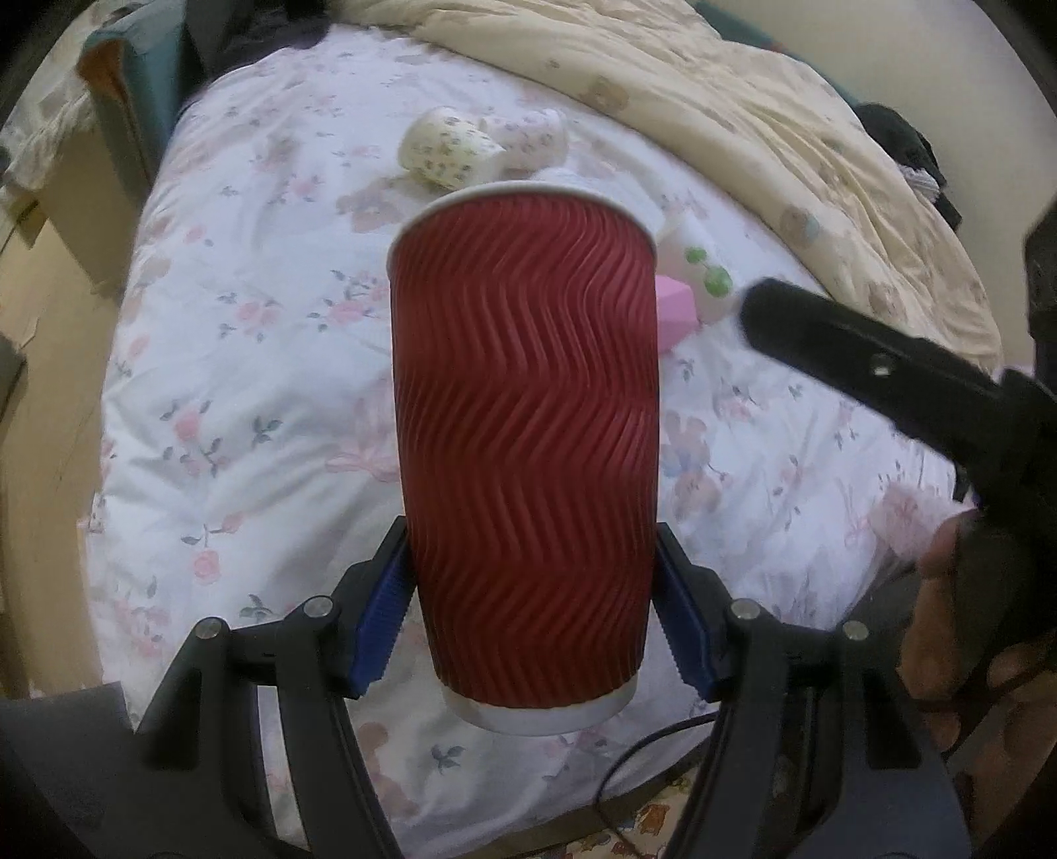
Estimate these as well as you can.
the wavy ribbed sleeve how wide
Tell me briefly. Answer: roughly 0.062 m
Which of the two, the white floral bedsheet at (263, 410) or the wavy ribbed sleeve, is further from the camera? Tell me briefly. Answer: Probably the white floral bedsheet.
